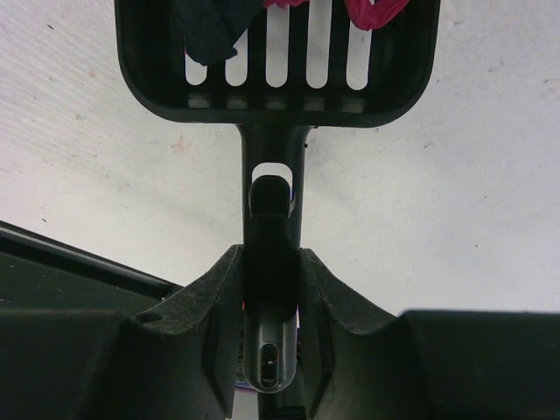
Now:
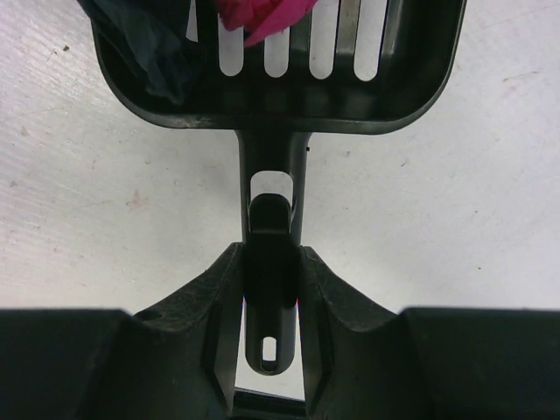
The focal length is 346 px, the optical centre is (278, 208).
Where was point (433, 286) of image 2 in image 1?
[430, 254]
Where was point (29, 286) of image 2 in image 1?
[82, 205]
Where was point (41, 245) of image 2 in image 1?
[96, 173]
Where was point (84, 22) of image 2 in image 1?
out of view
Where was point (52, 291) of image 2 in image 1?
[101, 212]
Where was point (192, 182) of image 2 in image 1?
[231, 138]
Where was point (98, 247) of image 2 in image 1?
[143, 181]
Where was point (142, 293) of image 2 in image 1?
[174, 223]
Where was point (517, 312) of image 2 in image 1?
on the gripper
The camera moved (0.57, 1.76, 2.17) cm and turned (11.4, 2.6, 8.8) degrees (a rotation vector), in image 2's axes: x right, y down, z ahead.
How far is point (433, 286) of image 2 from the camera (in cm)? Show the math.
Match in image 1: (430, 254)
Lens distortion: small
Without the rotation = (430, 254) rotated by (-11.4, -2.6, -8.8) degrees = (428, 301)
Parallax in y = 301 - 286 = 15 px
Pixels from centre = 301 - 208 = 93 px
Depth = (focal length * move down - pixels from centre * move ahead) / parallax = (346 * 1.76 - 93 * 2.17) / 15 = (608.96 - 201.81) / 15 = 407.15 / 15 = 27.1 cm
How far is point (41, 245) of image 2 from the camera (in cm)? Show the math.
Match in image 1: (96, 173)
Lens distortion: small
Without the rotation = (96, 173) rotated by (-11.4, -2.6, -8.8) degrees = (76, 272)
Parallax in x = 76 - 41 = 35 px
Pixels from centre = 76 - 278 = -202 px
Depth = (focal length * move right - pixels from centre * move ahead) / parallax = (346 * 0.57 - (-202) * 2.17) / 35 = (197.22 - (-438.34)) / 35 = 635.56 / 35 = 18.2 cm
